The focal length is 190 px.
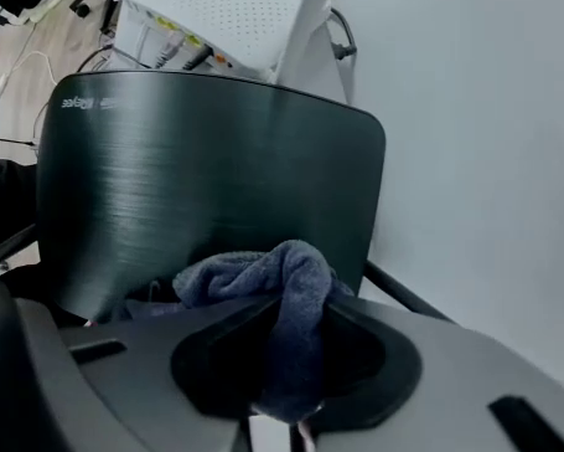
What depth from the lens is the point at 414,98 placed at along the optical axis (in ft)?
0.36

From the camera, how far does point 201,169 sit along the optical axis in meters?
0.10

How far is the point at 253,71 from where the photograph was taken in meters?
0.10

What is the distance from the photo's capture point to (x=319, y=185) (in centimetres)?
11.1

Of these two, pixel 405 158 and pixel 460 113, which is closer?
pixel 460 113

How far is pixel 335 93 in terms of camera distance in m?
0.15

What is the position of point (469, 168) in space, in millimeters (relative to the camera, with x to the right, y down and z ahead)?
(121, -34, 84)

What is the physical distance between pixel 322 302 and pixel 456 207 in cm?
11.4

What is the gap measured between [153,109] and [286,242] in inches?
4.33

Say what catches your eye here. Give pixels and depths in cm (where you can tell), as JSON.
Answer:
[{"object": "white router", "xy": [228, 1]}, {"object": "plain wall", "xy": [519, 129]}, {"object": "blue-grey cloth", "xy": [270, 273], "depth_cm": 10.5}, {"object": "dark router", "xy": [210, 180], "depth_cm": 10.0}]

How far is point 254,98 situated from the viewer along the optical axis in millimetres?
93

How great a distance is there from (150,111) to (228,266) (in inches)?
3.96

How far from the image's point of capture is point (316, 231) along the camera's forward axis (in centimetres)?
11.7

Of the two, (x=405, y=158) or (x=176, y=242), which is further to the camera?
(x=405, y=158)

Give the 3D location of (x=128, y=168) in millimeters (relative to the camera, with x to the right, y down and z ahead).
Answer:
(-90, -30, 90)

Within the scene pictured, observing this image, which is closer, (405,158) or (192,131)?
(192,131)

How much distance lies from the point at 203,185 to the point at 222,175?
0.01m

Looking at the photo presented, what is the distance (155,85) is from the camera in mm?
81
